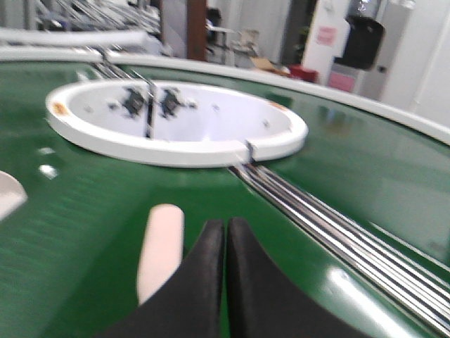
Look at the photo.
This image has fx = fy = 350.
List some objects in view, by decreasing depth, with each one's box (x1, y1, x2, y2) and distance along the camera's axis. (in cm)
1. black plastic part: [160, 88, 181, 118], 113.0 cm
2. black plastic part: [122, 88, 146, 118], 105.6 cm
3. beige oblong block: [0, 171, 27, 220], 48.8 cm
4. metal rail: [231, 164, 450, 337], 44.4 cm
5. beige oblong block: [136, 204, 184, 305], 34.6 cm

